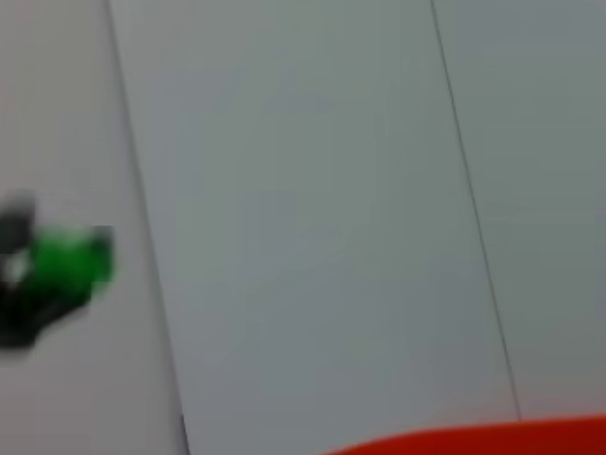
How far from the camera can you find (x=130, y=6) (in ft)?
3.212

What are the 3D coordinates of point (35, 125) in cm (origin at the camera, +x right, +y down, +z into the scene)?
(-23.4, -9.1, 95.6)

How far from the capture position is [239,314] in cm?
90.0

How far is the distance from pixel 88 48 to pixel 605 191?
56.4 cm

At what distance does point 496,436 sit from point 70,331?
426 millimetres

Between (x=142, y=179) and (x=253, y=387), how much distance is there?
23.4 cm

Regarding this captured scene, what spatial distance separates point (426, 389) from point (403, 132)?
0.179 m

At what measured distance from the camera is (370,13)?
0.735 metres

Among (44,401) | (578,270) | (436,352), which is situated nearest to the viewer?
(578,270)

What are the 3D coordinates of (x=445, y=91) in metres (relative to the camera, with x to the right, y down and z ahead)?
(0.093, -0.089, 0.688)

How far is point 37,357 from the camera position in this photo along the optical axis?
3.017ft

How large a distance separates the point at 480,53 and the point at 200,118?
323 millimetres

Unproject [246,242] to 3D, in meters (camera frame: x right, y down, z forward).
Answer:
(-0.047, 0.012, 0.883)

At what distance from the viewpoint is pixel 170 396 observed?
38.51 inches

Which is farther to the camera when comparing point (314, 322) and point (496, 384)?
point (314, 322)

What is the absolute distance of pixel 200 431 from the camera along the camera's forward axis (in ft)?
3.151

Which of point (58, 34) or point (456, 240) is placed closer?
point (456, 240)

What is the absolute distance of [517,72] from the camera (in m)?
0.637

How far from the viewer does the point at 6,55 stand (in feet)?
3.126

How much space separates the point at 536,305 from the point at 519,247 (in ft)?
0.122

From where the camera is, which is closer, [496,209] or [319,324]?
[496,209]

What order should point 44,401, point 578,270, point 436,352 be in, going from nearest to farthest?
point 578,270 → point 436,352 → point 44,401

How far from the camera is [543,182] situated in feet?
2.072
